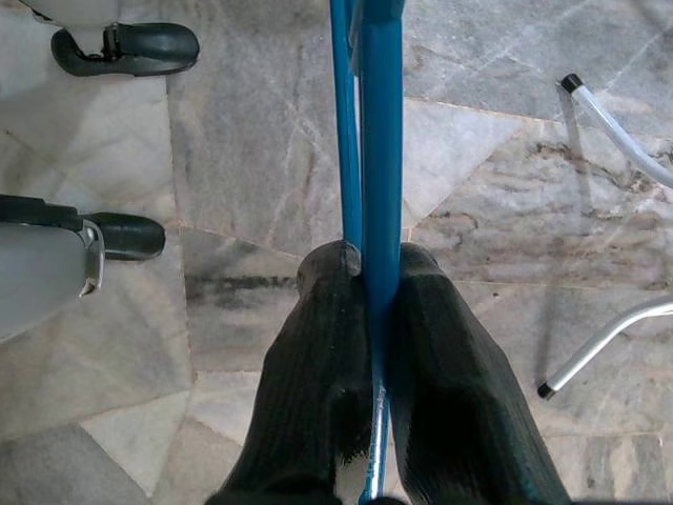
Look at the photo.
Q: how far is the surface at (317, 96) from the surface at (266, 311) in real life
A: 36.7 cm.
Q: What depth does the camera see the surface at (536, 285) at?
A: 83.2 cm.
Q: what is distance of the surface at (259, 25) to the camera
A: 66.8 cm.
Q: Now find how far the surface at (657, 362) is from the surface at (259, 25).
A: 104.0 cm.
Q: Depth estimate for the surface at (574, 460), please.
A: 89.6 cm.
